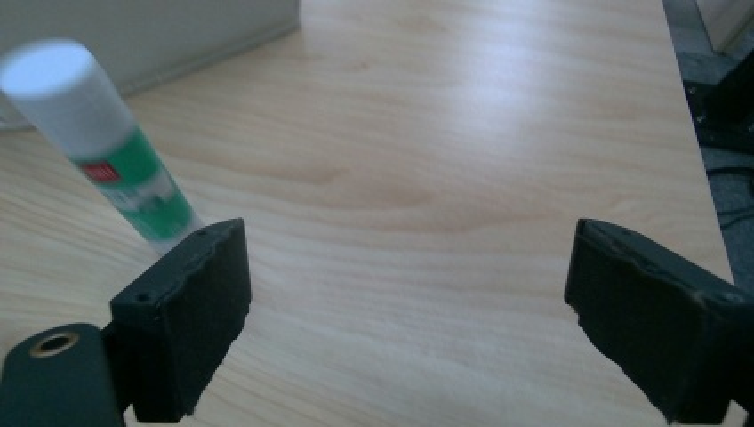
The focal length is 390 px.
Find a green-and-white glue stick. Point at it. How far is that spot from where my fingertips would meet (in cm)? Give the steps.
Where the fingertips would meet: pixel (406, 235), depth ≈ 11.2 cm
Green-and-white glue stick: pixel (56, 84), depth ≈ 10.8 cm
Ahead = object depth − fingertip depth = 10.8 − 11.2 = -0.4 cm
Right of the fingertips ≈ -9.9 cm
Down from the fingertips ≈ -4.3 cm
Straight-line distance = √(ahead² + right² + down²) = √((-0.4)² + (-9.9)² + (-4.3)²) = 10.8 cm
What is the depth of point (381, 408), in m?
0.15
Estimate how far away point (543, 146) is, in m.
0.23
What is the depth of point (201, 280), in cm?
7.3
